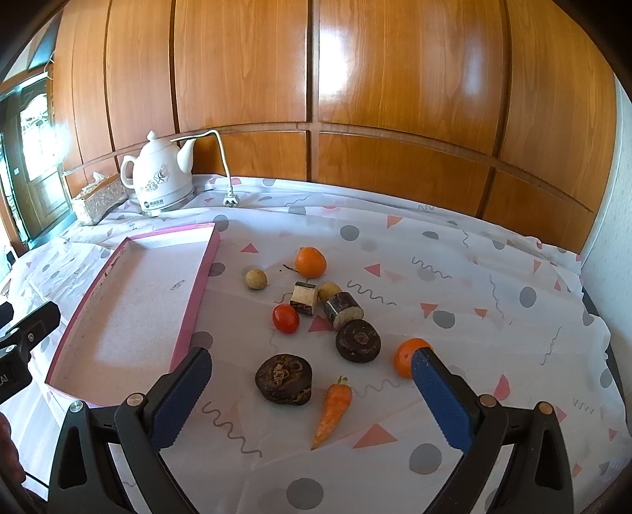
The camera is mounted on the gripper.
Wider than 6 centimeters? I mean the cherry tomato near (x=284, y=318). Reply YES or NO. NO
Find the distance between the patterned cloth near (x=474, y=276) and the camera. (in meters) 0.305 meters
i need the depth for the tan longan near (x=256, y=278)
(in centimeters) 28.5 centimeters
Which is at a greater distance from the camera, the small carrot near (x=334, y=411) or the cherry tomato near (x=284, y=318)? The cherry tomato
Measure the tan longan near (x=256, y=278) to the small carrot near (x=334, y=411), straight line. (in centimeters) 17.5 centimeters
